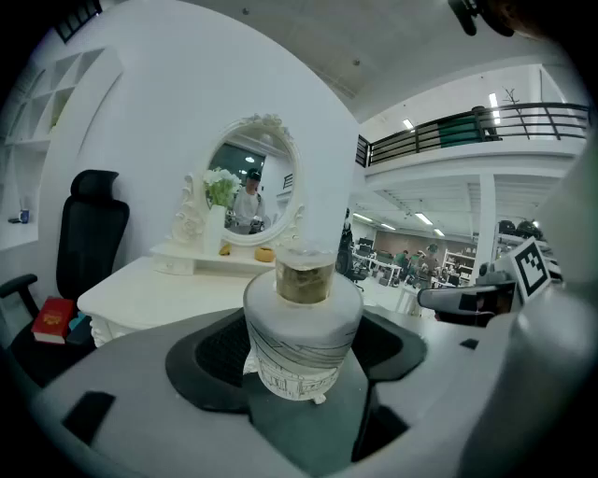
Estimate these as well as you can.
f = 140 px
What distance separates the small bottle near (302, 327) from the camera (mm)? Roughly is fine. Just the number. 72
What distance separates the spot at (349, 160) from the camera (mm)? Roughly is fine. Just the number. 962
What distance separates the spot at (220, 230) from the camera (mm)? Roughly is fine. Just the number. 533
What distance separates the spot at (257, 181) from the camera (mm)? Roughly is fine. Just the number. 714
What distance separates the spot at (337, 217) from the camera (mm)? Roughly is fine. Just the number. 965
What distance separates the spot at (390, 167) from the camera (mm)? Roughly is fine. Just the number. 2429
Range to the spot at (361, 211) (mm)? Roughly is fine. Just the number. 4600
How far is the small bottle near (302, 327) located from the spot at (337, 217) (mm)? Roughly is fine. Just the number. 953
